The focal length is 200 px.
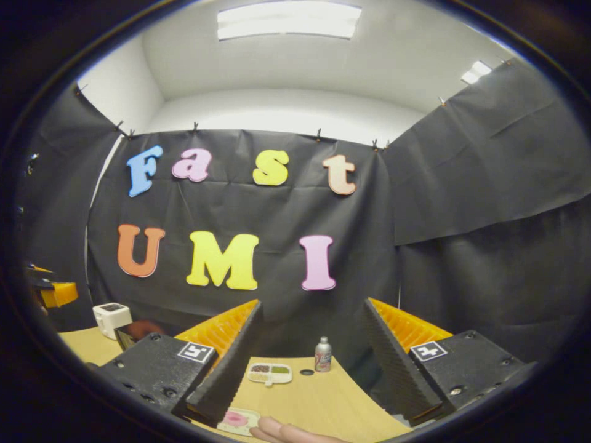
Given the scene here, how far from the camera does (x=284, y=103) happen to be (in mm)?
1527

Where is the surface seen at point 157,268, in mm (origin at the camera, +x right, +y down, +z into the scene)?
(-702, 261, 790)

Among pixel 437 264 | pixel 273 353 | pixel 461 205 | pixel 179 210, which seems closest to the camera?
pixel 461 205

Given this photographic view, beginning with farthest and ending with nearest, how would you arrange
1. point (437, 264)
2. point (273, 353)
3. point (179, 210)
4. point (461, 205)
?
1. point (179, 210)
2. point (273, 353)
3. point (437, 264)
4. point (461, 205)

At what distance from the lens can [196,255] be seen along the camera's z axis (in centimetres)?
84.4

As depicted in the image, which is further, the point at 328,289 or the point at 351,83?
the point at 351,83

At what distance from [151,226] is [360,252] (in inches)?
43.20

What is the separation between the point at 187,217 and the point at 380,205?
1010mm

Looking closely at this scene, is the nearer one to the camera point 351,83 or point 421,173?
point 421,173

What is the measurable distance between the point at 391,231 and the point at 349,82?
5.942ft

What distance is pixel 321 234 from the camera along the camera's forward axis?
0.944 m

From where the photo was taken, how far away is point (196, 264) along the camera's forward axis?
0.833 m

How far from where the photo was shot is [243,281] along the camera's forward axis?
0.849 meters

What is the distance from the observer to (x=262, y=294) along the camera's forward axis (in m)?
0.843

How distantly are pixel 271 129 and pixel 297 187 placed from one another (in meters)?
0.487

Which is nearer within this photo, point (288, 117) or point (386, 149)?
point (386, 149)

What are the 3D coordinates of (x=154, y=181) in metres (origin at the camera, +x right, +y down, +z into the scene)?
(-0.795, -0.254, 0.878)

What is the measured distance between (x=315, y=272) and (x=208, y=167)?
83.6cm

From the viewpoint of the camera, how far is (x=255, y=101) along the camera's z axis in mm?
1507

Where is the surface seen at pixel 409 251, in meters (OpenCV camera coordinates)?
(0.548, 0.162, 0.825)

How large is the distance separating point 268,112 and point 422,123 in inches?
47.48

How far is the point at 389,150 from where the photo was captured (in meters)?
1.046

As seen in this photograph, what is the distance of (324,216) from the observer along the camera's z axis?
982 mm
